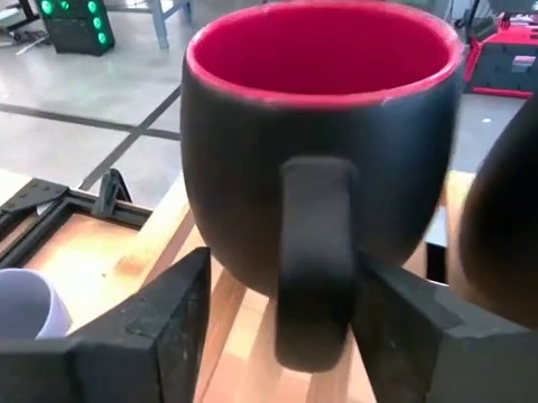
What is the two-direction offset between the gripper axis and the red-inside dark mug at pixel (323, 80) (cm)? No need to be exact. Shift it 2 centimeters to the right and 5 centimeters up.
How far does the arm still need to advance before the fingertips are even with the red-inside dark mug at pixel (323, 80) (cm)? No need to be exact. 6 centimeters from the fingertips.
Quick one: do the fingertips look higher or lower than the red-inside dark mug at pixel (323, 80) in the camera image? In the camera image, the fingertips appear lower than the red-inside dark mug at pixel (323, 80).
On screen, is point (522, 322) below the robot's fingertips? Yes.
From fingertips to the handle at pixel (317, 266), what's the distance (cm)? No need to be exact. It's 3 centimeters.
